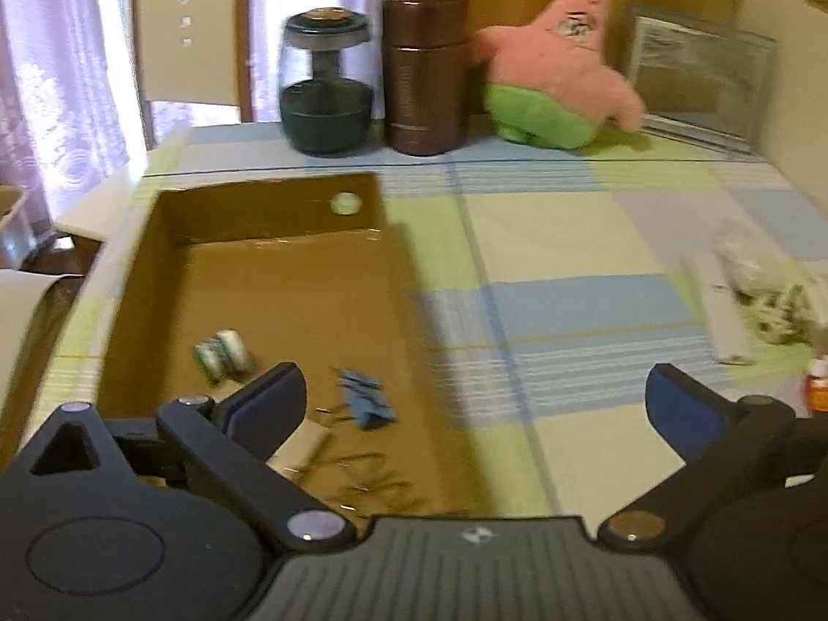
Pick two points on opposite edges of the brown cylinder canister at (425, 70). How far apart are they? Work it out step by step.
Real size ~ 10.6 cm
Endpoints: (381, 71), (471, 69)
Apparent size = sqrt((471 - 381)**2 + (71 - 69)**2) = 90 px
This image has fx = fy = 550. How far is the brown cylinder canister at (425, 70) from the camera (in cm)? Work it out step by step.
Depth = focal length * real size / apparent size = 550 * 10.6 / 90 = 64.8 cm
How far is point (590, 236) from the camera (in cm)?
54.4
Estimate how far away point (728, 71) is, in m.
0.680
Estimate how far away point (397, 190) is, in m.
0.597
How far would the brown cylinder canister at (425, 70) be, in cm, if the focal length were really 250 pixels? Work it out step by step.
Depth = focal length * real size / apparent size = 250 * 10.6 / 90 = 29.4 cm
